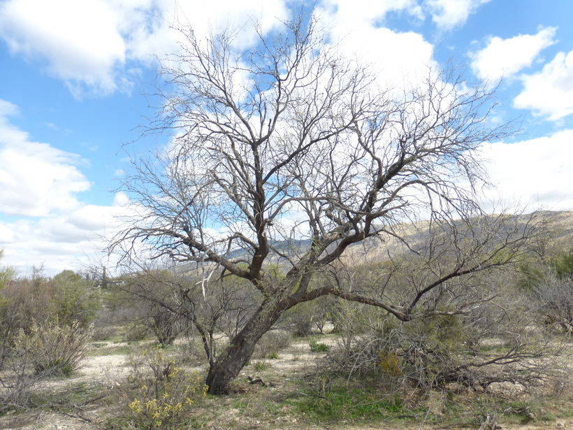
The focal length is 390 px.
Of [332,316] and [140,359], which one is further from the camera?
[332,316]

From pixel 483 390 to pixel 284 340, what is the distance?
8.36 metres

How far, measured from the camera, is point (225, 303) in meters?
8.59

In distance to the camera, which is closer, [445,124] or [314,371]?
[445,124]

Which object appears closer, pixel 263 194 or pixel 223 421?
pixel 223 421

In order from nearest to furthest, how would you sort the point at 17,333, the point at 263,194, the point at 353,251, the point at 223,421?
1. the point at 223,421
2. the point at 263,194
3. the point at 353,251
4. the point at 17,333

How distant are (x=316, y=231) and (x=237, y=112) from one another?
2978 mm

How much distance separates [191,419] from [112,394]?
4.59 feet

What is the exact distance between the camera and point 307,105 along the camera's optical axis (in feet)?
27.2

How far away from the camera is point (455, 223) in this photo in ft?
24.1

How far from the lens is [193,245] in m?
7.48

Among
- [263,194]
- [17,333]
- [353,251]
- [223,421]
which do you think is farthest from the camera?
[17,333]

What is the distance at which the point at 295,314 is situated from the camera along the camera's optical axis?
16078 mm

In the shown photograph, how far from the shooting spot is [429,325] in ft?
25.3

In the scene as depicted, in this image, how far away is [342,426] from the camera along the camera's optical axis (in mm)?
6516

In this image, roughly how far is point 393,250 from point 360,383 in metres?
2.95

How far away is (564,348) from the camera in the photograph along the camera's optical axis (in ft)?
24.4

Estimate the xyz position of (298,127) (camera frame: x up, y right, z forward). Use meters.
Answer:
(1.98, 0.26, 8.75)

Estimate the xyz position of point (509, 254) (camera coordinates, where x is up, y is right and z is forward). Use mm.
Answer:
(-855, 4865, 8430)

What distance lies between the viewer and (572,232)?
132 ft

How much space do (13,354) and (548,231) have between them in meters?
12.3

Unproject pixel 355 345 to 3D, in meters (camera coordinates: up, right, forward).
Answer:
(-2.95, 1.56, 8.76)

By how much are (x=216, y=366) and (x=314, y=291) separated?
8.57 feet
